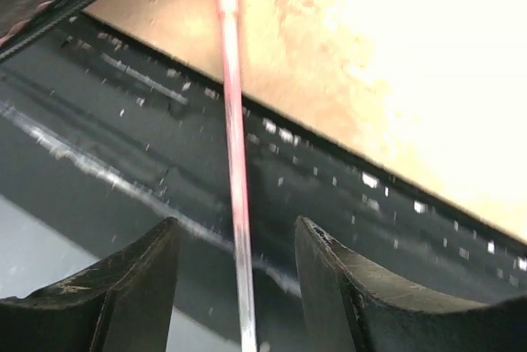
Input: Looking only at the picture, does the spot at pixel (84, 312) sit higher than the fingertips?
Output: No.
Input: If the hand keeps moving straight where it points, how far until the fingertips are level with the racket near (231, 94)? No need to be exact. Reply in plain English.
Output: I'd say 5 cm.
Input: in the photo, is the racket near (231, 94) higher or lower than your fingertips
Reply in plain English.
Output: The racket near (231, 94) is higher in the photo.
